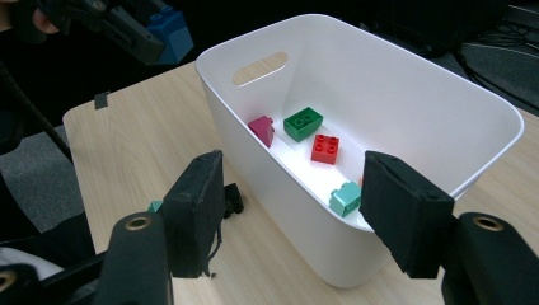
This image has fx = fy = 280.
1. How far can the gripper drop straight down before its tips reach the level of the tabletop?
0.206 metres.
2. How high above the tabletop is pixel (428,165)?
0.051 metres.
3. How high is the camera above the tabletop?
0.295 metres.
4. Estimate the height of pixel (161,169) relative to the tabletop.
0.000 metres.
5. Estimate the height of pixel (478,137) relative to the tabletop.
0.113 metres.
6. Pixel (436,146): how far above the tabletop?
0.077 metres.
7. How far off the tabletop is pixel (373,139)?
0.026 metres.
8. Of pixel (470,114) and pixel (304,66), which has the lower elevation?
Pixel (304,66).
